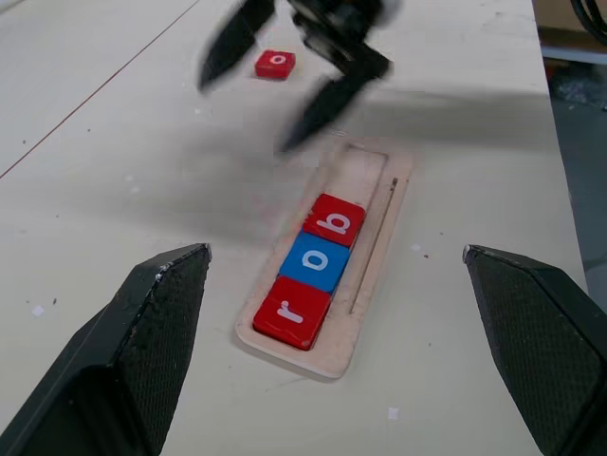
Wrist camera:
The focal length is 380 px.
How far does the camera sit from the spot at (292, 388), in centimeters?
17.1
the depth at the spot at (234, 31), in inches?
9.0
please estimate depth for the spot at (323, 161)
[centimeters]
26.7
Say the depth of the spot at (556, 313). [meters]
0.067
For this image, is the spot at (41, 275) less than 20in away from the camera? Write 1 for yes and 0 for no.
1
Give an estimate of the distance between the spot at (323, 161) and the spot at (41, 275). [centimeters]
18.6
